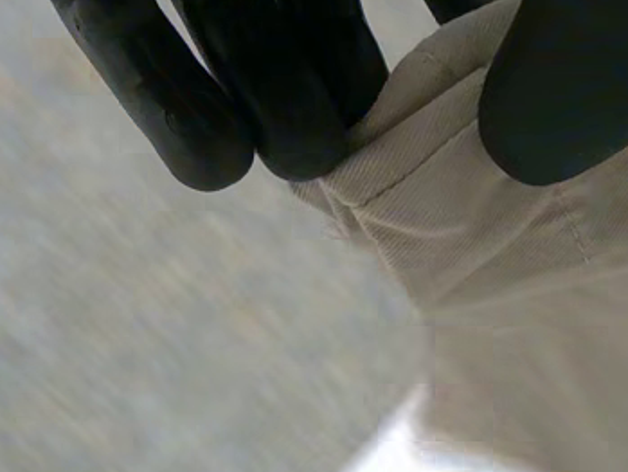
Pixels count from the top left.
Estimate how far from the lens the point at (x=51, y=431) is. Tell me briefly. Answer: Maybe 0.577 m.
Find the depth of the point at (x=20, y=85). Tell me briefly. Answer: Around 0.540 m.
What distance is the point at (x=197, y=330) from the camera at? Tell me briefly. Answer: Around 0.569 m.
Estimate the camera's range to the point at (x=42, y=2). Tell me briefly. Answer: Estimated at 0.533 m.
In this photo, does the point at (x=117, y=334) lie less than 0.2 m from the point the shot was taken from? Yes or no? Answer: no
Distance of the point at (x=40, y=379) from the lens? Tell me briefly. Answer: Its depth is about 0.572 m.
